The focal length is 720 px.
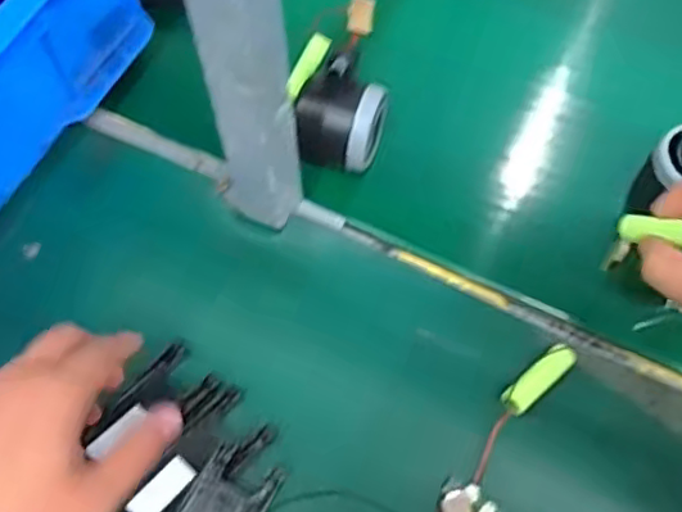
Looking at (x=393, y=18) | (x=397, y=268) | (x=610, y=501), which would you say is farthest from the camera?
(x=393, y=18)

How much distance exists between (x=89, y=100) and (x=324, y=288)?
21.5 centimetres

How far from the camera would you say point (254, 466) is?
0.396m

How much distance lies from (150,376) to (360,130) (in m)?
0.199

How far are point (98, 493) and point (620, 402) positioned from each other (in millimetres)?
290

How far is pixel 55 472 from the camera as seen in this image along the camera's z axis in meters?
0.299

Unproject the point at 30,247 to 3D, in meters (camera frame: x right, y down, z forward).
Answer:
(-0.201, -0.007, 0.465)

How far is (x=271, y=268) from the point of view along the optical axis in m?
0.469

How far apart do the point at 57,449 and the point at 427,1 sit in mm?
553

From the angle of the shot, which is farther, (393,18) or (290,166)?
(393,18)

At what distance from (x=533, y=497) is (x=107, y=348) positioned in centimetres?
24.3

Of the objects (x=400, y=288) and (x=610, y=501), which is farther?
(x=400, y=288)

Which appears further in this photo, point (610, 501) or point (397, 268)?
point (397, 268)

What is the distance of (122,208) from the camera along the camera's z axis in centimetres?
47.9

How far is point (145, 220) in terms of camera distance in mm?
479

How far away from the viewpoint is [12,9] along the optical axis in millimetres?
393

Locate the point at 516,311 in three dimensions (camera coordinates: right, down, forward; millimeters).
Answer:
(109, 33, 450)

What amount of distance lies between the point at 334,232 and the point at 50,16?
219 mm

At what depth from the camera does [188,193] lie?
484mm

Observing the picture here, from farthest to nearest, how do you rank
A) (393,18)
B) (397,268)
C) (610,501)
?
1. (393,18)
2. (397,268)
3. (610,501)

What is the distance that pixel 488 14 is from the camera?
0.735 meters

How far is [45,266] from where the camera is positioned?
466mm

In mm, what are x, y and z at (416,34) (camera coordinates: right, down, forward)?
(76, -225, 706)
